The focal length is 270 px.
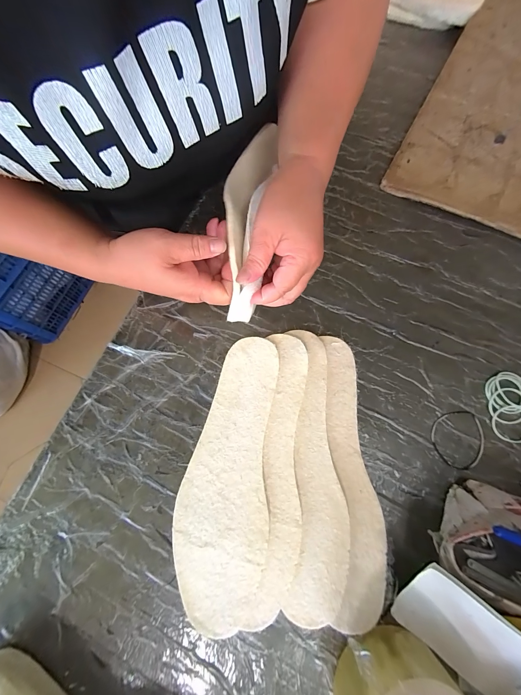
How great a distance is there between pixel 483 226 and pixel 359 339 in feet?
0.763

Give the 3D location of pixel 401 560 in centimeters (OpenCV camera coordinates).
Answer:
(14.1, 21.2, 26.7)

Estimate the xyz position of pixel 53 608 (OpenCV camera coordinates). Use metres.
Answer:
(-0.196, 0.248, 0.254)

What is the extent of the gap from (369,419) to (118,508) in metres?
0.286

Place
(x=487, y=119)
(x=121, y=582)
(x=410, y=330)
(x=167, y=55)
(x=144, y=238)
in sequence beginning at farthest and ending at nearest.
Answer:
(x=487, y=119) → (x=410, y=330) → (x=121, y=582) → (x=144, y=238) → (x=167, y=55)

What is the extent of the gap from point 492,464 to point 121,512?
0.397 m

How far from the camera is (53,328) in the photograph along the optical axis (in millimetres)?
1124

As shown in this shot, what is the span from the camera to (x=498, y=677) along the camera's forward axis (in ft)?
0.683

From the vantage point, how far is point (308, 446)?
0.284m

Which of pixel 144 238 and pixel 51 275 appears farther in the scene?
pixel 51 275

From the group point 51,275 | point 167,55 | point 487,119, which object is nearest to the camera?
point 167,55

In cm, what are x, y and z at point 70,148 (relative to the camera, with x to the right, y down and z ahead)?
(-13.7, -14.3, 19.3)

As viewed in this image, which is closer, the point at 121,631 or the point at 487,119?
the point at 121,631

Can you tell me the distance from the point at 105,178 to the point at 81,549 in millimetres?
348

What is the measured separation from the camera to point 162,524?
10.79 inches

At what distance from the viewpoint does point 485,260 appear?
13.98 inches

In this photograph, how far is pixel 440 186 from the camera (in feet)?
1.217

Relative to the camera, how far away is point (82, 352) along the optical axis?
119.7 cm

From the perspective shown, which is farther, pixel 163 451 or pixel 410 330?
pixel 410 330

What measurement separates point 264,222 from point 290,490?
0.256 metres

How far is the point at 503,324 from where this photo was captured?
0.327 m

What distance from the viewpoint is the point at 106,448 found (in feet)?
0.967

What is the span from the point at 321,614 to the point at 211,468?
0.530 ft
